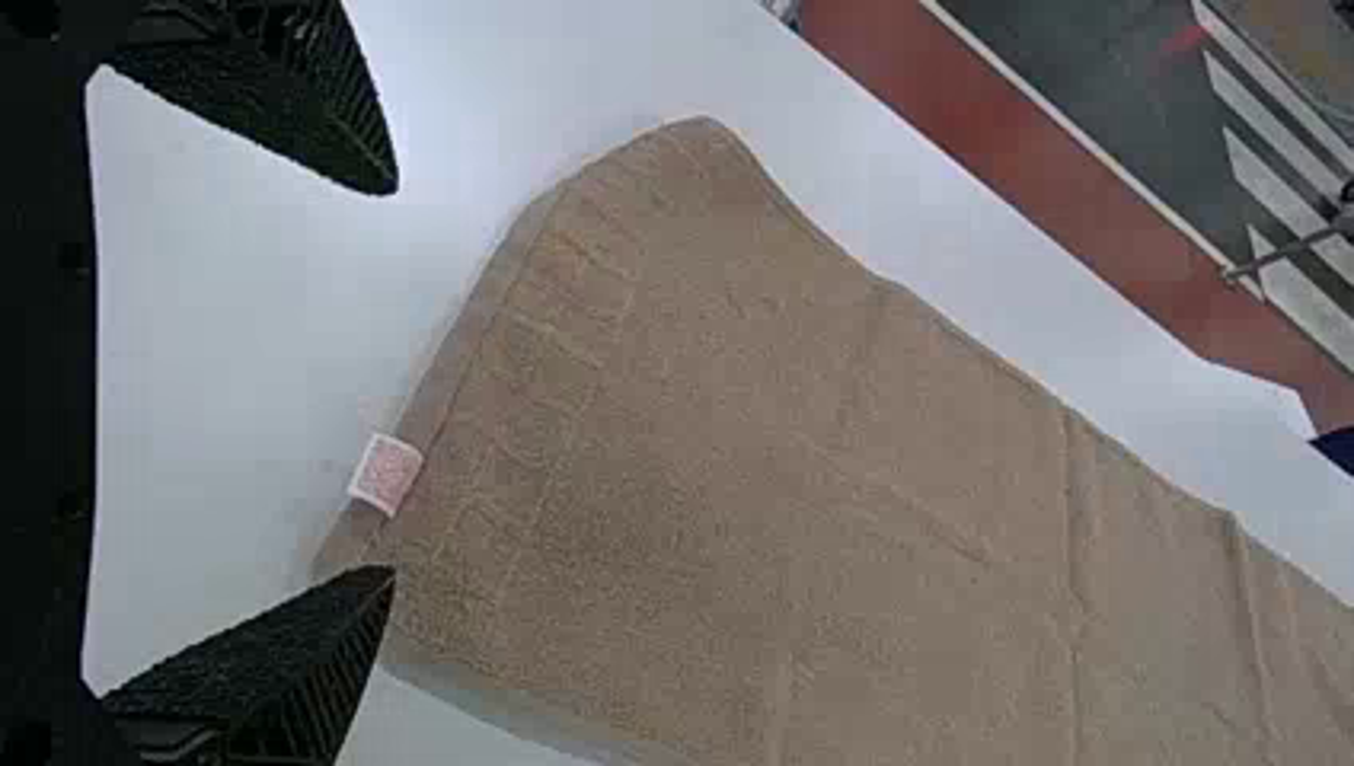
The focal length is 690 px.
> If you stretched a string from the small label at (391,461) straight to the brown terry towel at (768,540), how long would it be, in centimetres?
18.2 centimetres
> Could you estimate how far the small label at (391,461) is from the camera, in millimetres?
276 millimetres
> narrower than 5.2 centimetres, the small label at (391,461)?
Yes
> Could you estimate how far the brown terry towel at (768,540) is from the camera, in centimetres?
34.7 centimetres
